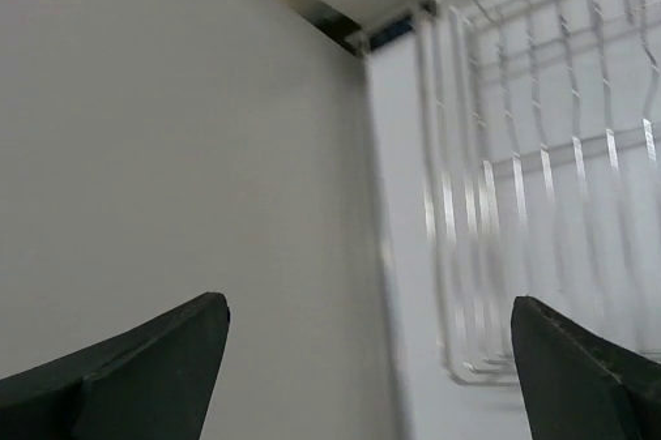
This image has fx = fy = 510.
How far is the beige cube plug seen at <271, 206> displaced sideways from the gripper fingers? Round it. no beige cube plug visible
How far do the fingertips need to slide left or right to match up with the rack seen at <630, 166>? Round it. 9 in to the right
